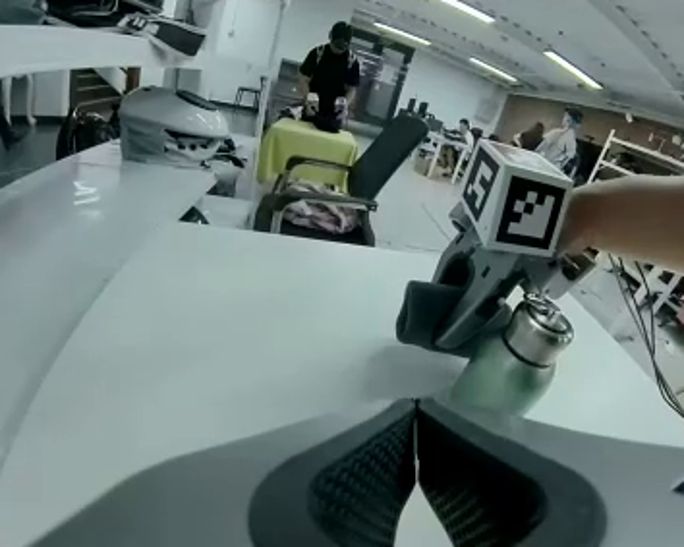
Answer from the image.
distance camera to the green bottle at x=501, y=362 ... 0.21 meters
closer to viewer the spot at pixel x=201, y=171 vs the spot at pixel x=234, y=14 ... The spot at pixel x=201, y=171
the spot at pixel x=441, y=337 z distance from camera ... 0.26 meters
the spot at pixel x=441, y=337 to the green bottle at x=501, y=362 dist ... 0.06 meters
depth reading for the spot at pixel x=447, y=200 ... 3.77 meters
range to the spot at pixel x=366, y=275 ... 0.45 meters
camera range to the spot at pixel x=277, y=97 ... 4.73 meters
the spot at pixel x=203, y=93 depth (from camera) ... 1.68 meters
